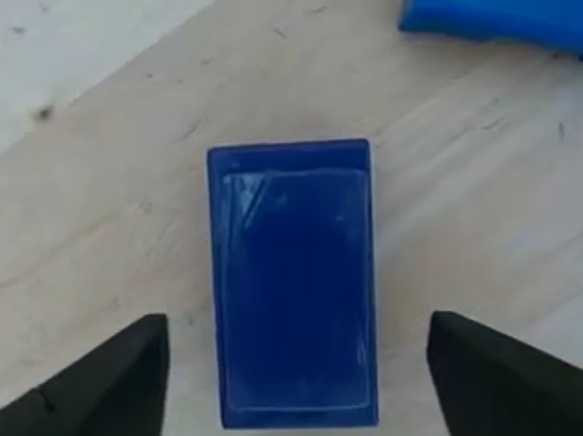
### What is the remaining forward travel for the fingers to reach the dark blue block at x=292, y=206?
1.9 cm

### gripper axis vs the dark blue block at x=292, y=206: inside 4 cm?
yep

